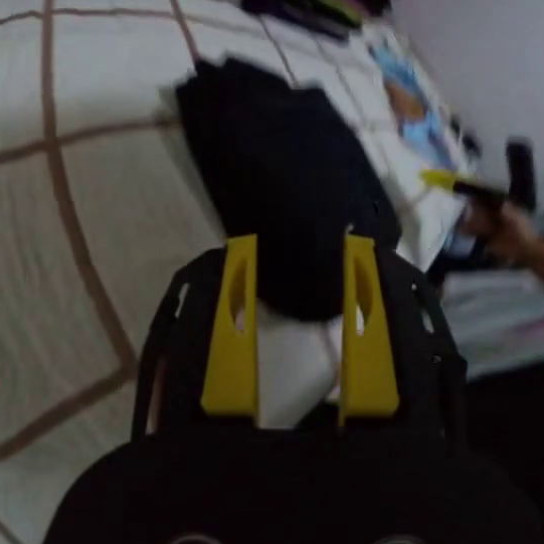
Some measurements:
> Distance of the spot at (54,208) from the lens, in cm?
It's about 19.7 centimeters away.
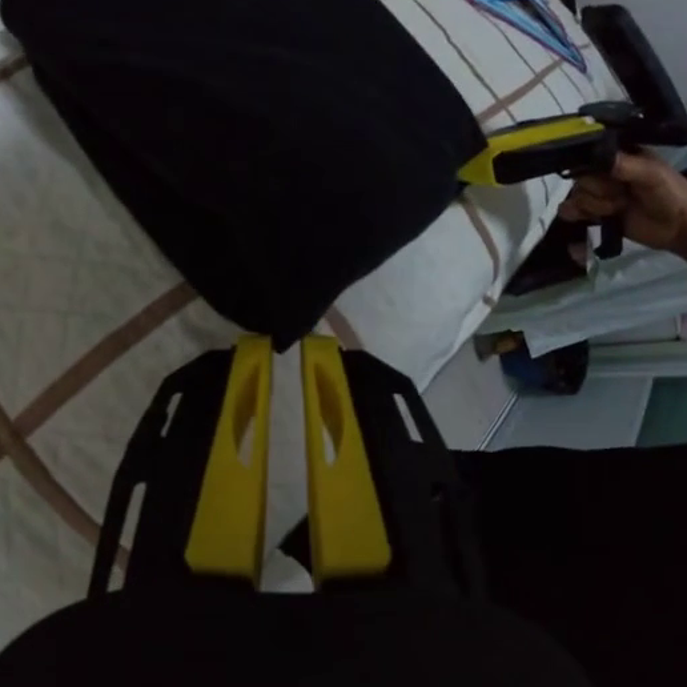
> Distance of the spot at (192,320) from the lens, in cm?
It's about 20.3 centimeters away.
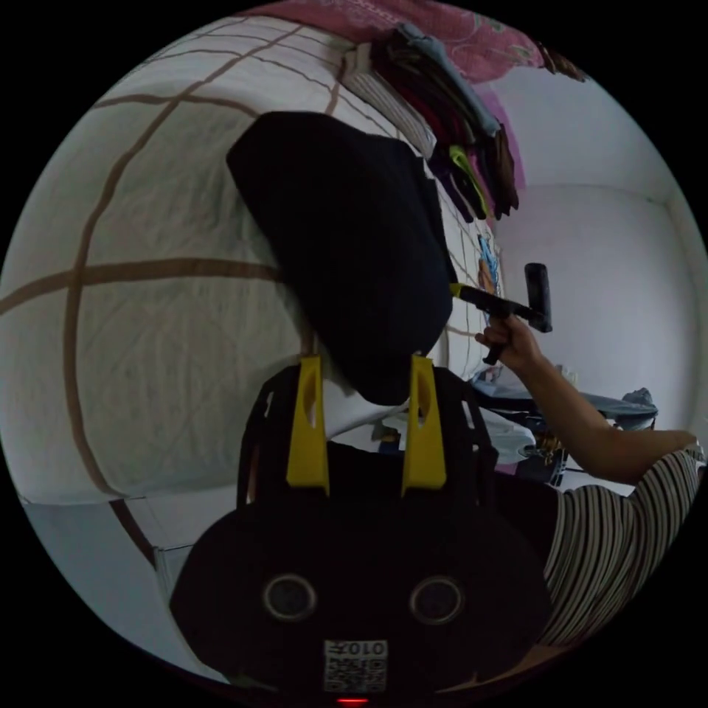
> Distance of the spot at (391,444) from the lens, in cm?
It's about 149.5 centimeters away.
